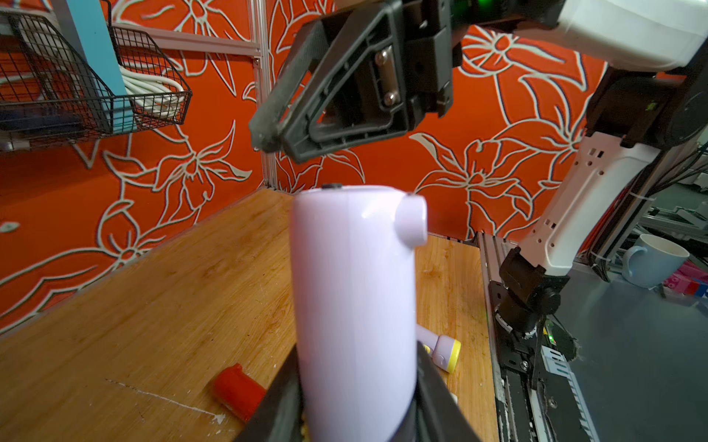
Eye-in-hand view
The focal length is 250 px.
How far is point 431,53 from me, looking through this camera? 0.143 meters, roughly.
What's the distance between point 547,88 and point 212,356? roughly 0.837 meters
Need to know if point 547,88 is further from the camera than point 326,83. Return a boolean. true
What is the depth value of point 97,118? Somewhere near 0.323 meters.
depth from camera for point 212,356 About 0.378 meters from the camera.
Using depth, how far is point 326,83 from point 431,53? Roughly 0.065 meters.
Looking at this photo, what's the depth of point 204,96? Around 0.613 meters.
